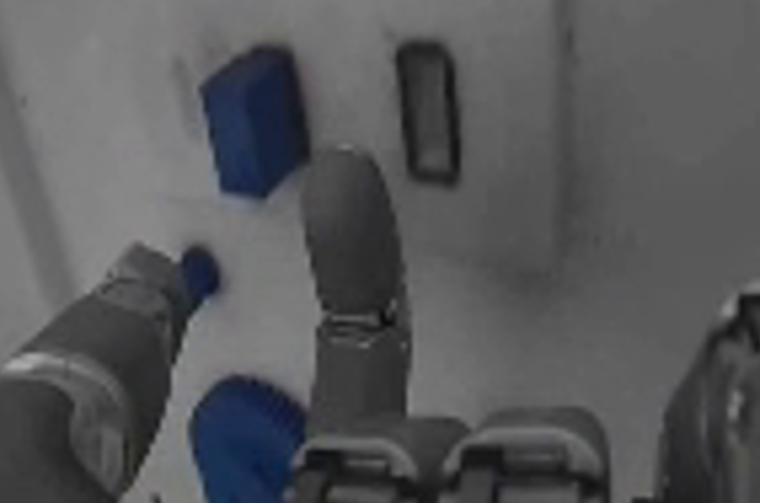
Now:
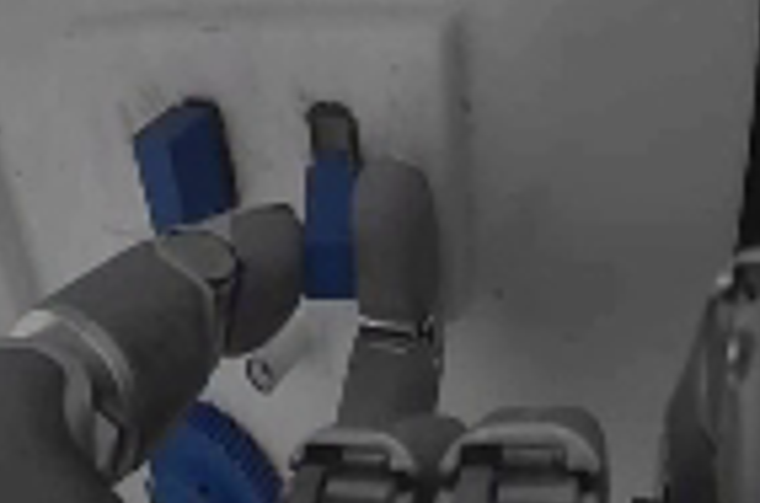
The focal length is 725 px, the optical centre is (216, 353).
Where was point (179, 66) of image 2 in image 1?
[246, 12]
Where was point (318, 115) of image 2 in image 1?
[408, 56]
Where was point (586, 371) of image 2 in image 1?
[686, 323]
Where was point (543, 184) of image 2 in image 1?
[649, 125]
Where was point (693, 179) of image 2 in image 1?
out of view
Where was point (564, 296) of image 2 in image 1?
[667, 244]
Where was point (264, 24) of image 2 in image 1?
out of view
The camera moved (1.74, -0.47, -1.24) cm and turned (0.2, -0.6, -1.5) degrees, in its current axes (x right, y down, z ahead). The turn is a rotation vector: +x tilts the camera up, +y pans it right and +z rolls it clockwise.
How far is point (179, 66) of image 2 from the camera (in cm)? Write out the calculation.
Match in image 1: (246, 12)
Lens distortion: too large to triangulate
Depth ≈ 15.6 cm
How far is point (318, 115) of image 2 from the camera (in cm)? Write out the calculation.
Match in image 1: (408, 56)
Lens distortion: too large to triangulate
Depth ≈ 13.5 cm
